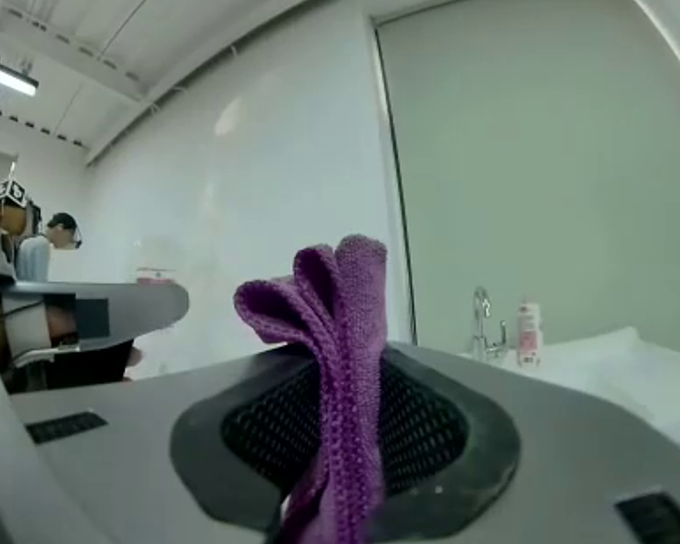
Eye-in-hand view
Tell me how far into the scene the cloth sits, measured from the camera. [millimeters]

94 millimeters from the camera.

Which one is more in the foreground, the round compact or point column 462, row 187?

I can't see the round compact here.

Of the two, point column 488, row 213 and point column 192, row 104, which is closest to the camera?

Point column 488, row 213, it seems.

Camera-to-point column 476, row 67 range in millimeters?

Around 900 millimeters.

